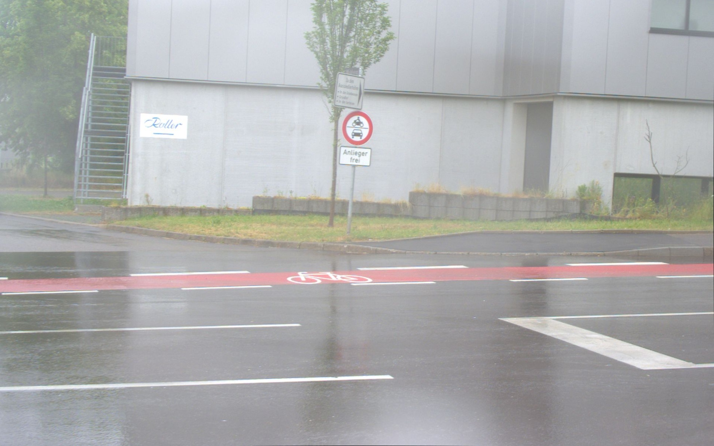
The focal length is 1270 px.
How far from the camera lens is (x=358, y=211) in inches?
1130

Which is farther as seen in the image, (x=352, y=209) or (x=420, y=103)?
(x=420, y=103)

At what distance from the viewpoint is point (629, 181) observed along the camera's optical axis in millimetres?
34267

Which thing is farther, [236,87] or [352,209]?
[236,87]

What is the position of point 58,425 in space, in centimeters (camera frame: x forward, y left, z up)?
(758, 176, -122)

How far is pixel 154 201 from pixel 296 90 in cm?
475

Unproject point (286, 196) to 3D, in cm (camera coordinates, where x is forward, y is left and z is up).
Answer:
(2851, 153, 49)

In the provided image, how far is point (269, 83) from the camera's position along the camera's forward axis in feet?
110

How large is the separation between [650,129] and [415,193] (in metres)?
7.05

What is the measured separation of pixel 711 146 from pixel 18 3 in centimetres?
5442

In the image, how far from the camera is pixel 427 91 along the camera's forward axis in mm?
34084

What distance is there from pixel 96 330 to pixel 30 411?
11.1ft

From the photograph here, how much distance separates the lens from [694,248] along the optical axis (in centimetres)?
1932

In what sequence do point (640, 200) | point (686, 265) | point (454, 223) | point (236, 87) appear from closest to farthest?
point (686, 265), point (454, 223), point (640, 200), point (236, 87)

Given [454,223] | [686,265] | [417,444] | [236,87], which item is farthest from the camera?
[236,87]

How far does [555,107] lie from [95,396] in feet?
83.6

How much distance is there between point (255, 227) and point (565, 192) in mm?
9131

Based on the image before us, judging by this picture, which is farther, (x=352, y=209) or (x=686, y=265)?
(x=352, y=209)

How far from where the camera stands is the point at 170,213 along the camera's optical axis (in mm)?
28104

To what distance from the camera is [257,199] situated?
33.8 metres

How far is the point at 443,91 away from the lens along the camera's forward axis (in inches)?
1343

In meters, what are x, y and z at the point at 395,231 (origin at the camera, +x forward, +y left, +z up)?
(23.30, -0.75, -0.23)

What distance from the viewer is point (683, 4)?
98.3 feet
